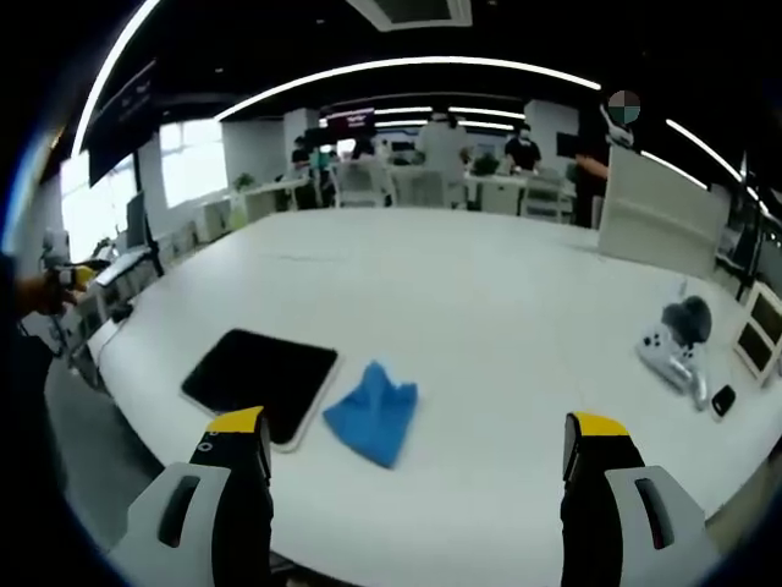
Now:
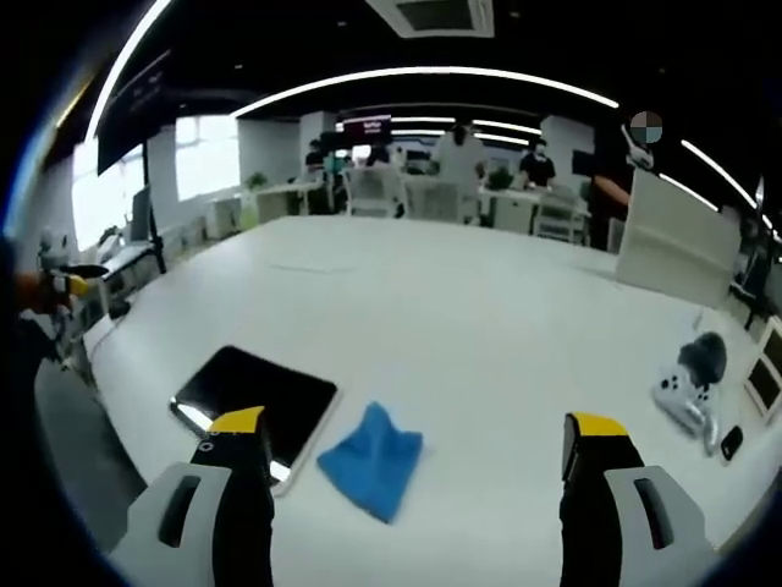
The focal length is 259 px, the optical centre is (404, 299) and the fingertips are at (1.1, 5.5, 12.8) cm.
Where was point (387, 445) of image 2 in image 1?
[385, 398]
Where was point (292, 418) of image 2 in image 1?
[297, 385]
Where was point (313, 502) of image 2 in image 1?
[319, 453]
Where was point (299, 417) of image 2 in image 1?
[304, 383]
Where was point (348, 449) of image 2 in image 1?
[351, 402]
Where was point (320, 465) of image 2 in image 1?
[326, 418]
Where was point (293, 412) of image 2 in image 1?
[298, 380]
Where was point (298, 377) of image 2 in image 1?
[301, 348]
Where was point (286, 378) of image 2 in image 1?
[290, 351]
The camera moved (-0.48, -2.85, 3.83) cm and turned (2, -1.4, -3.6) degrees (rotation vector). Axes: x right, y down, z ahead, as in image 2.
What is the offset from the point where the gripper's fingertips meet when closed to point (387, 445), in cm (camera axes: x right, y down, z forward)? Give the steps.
Match in image 1: (385, 398)
Lens distortion: too large to triangulate
Depth: about 22.3 cm
Right of the camera: about -1.7 cm
Down from the camera: about 14.2 cm
Offset = (right, down, depth) - fingertips = (-1.7, 14.2, 22.3) - (1.1, 5.5, 12.8) = (-2.8, 8.7, 9.5) cm
Would closing now pinch that exact spot? no
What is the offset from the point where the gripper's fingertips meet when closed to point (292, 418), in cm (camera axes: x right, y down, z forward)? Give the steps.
Match in image 1: (297, 385)
Lens distortion: too large to triangulate
Depth: about 25.2 cm
Right of the camera: about -12.8 cm
Down from the camera: about 13.6 cm
Offset = (right, down, depth) - fingertips = (-12.8, 13.6, 25.2) - (1.1, 5.5, 12.8) = (-13.9, 8.1, 12.4) cm
Would closing now pinch that exact spot? no
